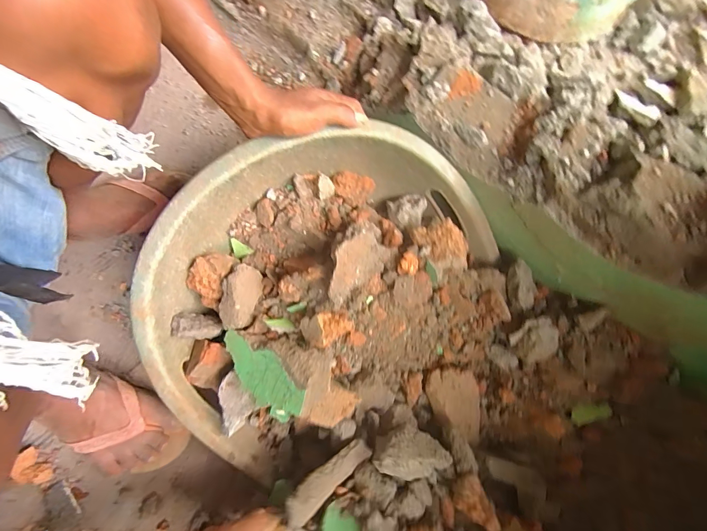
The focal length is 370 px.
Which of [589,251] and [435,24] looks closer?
[589,251]

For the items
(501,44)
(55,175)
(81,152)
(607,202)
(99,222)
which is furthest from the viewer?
(501,44)

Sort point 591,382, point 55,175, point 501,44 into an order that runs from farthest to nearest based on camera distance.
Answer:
1. point 501,44
2. point 591,382
3. point 55,175

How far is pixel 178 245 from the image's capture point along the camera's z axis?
0.417 meters

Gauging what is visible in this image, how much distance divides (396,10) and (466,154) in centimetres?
30.6

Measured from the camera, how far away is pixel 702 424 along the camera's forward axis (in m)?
0.396

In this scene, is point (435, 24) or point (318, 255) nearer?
point (318, 255)

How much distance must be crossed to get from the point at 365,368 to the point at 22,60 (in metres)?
0.395

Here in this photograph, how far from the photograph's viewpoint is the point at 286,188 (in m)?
0.502

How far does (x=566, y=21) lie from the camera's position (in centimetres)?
57.1

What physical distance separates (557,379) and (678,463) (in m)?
0.141

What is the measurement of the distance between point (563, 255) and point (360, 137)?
0.889 ft

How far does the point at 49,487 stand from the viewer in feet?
1.512

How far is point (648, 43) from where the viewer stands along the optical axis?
60.5 cm

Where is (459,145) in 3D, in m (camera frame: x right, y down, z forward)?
(0.132, -0.150, 0.460)

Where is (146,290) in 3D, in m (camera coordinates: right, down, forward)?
(-0.220, 0.027, 0.392)

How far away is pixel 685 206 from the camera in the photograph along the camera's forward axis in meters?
0.353

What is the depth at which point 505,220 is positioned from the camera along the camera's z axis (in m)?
0.471

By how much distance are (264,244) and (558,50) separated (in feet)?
1.858

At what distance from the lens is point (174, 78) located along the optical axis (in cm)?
65.2

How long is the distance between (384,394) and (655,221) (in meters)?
0.320

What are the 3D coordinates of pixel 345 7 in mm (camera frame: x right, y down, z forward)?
(-13, -433, 620)

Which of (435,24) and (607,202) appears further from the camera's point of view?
(435,24)
